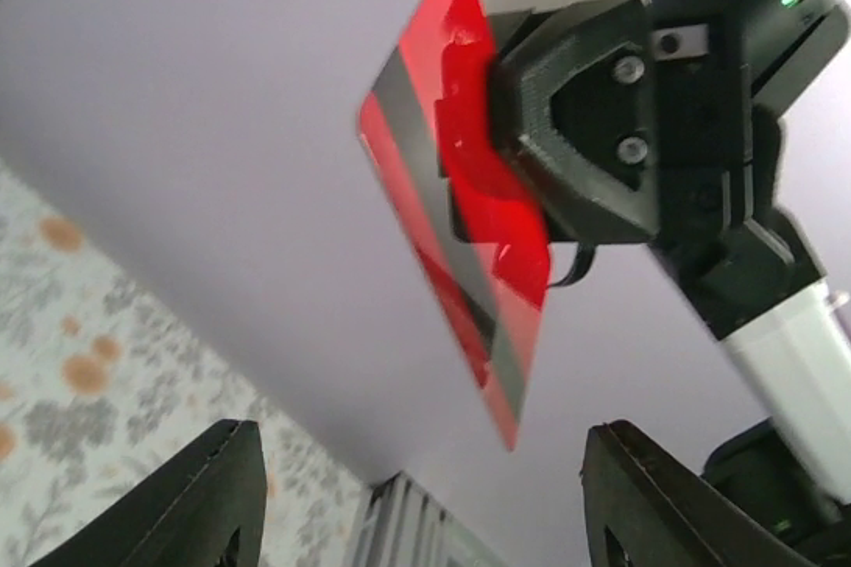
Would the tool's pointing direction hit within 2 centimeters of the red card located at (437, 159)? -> No
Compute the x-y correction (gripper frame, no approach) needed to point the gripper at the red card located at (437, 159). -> Right: 0.001 meters and up: 0.034 meters
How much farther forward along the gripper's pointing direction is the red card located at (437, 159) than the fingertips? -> About 0.029 meters
